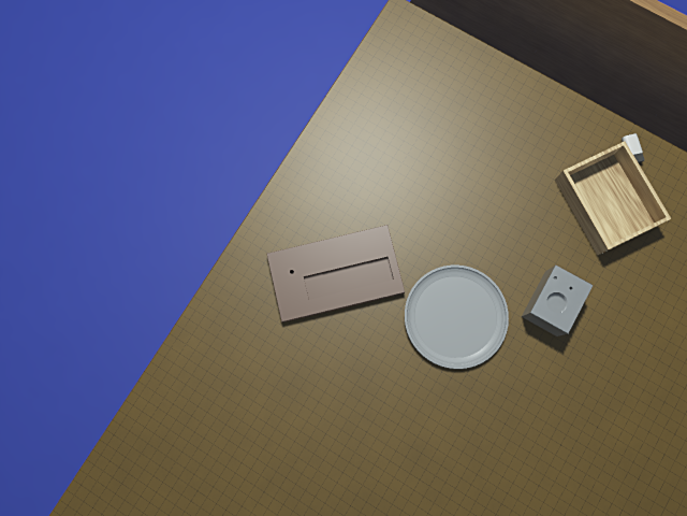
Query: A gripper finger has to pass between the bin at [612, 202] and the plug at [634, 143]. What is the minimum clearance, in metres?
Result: 0.011 m.
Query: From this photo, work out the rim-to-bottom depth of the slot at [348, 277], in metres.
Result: 0.007 m.
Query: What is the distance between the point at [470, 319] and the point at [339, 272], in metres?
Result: 0.207 m.
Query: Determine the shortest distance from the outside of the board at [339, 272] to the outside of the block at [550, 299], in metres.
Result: 0.177 m.
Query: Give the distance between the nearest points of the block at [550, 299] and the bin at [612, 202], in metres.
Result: 0.061 m.
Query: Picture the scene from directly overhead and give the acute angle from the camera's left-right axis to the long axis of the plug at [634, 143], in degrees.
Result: 77°.
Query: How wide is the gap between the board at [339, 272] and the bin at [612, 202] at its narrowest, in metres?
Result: 0.270 m.
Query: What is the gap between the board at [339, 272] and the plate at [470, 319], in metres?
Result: 0.007 m.
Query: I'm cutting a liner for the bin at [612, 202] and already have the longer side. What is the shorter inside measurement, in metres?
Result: 0.095 m.
